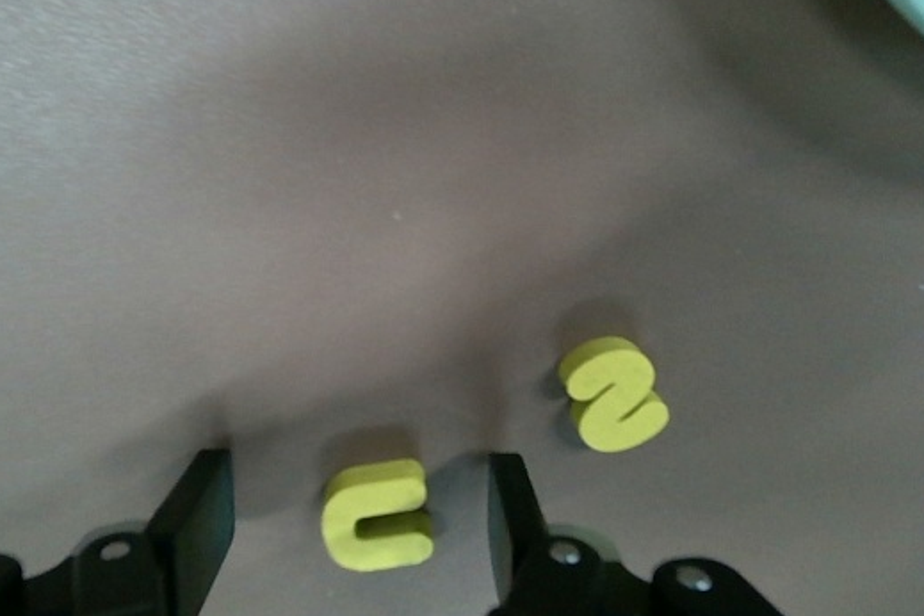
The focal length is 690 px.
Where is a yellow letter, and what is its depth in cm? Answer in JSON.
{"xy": [376, 526], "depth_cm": 15.8}
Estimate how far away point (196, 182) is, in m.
0.14
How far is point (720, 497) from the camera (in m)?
0.17
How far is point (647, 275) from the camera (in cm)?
15.1
